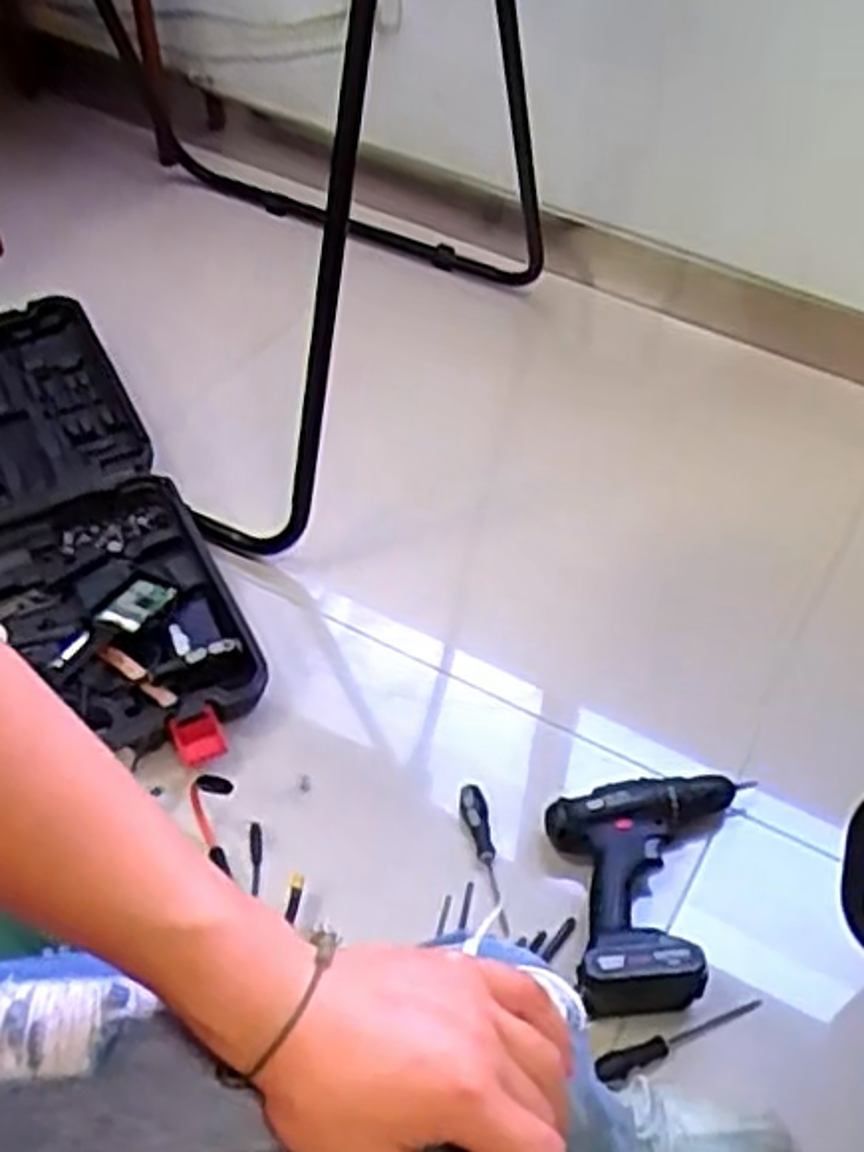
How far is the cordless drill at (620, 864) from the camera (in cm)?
101.7
